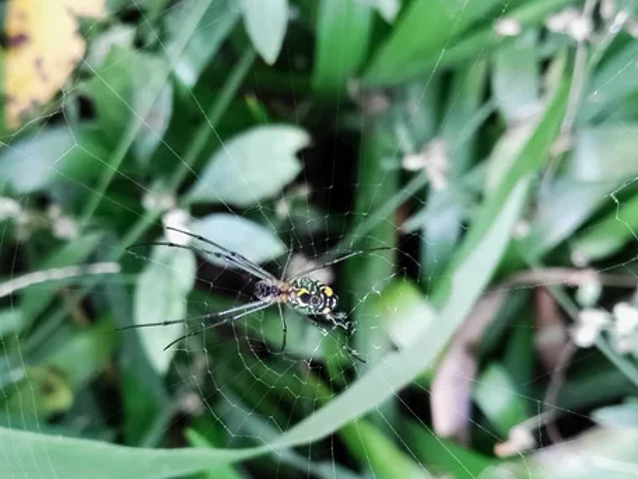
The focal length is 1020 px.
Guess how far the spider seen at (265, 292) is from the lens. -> approximately 16.4 centimetres
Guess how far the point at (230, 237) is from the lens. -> approximately 14.6 centimetres
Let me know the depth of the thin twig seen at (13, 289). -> approximately 14.6 centimetres
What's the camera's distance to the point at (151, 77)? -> approximately 14.5 centimetres
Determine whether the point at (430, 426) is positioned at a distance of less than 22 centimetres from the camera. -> yes
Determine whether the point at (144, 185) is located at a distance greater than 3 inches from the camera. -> yes
